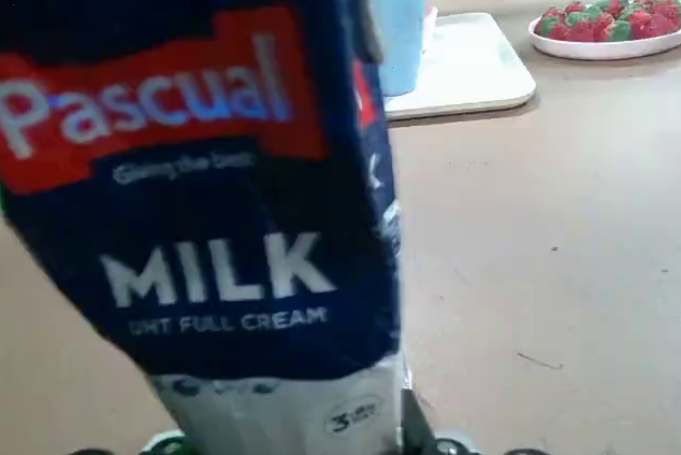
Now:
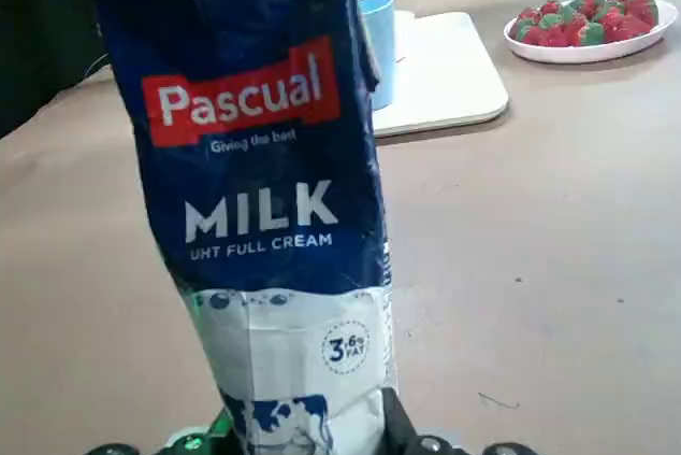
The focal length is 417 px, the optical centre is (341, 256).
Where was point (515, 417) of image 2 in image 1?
[555, 380]
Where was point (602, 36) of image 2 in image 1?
[629, 33]
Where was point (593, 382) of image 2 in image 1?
[638, 348]
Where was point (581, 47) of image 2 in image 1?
[608, 43]
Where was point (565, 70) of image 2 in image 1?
[590, 66]
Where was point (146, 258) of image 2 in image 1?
hidden
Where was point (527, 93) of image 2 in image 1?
[552, 85]
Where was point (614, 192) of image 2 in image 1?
[648, 173]
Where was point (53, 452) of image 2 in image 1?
[54, 401]
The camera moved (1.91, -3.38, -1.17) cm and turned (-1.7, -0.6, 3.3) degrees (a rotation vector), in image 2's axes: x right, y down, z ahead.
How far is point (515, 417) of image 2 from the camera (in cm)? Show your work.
Same point in image 1: (555, 380)
Lens distortion: small
With the camera's turn undone = (555, 380) rotated by (1.7, 0.6, -3.3) degrees = (565, 355)
Shift in y = 355 − 417 = -62 px
Pixels from centre = 355 − 256 = 99 px
Depth = (focal length × move down − pixels from centre × move ahead) / shift = (417 × (-3.38) − 99 × (-1.17)) / (-62) = (-1409.46 − (-115.83)) / (-62) = -1293.63 / (-62) = 20.9 cm
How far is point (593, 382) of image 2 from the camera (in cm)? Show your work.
Same point in image 1: (638, 348)
Lens distortion: small
With the camera's turn undone = (638, 348) rotated by (1.7, 0.6, -3.3) degrees = (647, 318)
Shift in y = 318 − 382 = -64 px
Pixels from centre = 318 − 256 = 62 px
Depth = (focal length × move down − pixels from centre × move ahead) / shift = (417 × (-3.38) − 62 × (-1.17)) / (-64) = (-1409.46 − (-72.54)) / (-64) = -1336.92 / (-64) = 20.9 cm
